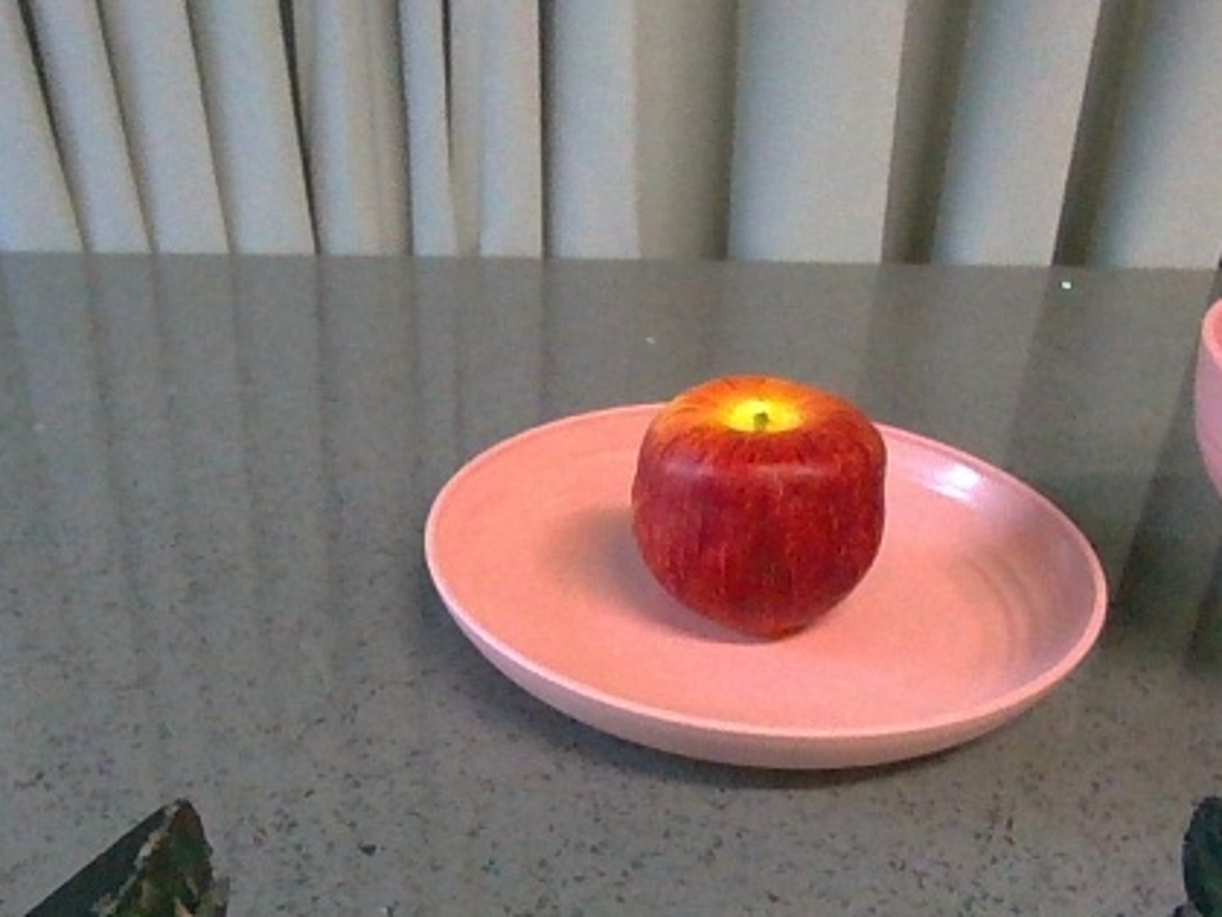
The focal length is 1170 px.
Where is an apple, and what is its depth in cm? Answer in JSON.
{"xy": [755, 507], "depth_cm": 30.3}
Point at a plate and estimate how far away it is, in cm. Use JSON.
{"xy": [967, 627], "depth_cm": 34.0}
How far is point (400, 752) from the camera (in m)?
0.292
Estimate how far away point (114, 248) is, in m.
0.710
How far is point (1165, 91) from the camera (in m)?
0.669
